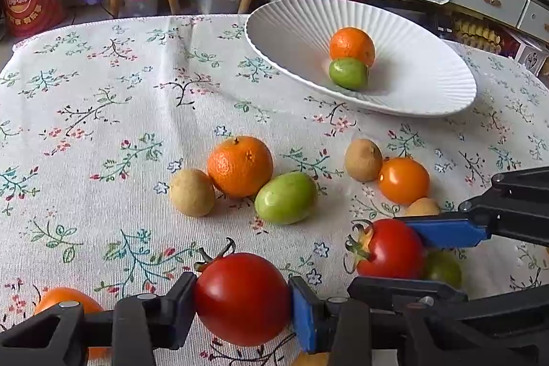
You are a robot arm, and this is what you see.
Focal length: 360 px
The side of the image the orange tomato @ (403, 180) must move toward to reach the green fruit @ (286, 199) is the left.
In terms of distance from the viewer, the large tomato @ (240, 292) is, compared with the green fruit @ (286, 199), closer.
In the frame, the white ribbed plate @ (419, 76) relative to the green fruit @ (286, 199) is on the right.
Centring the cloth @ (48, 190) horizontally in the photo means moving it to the right.
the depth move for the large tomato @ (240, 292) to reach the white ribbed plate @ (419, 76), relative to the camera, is farther
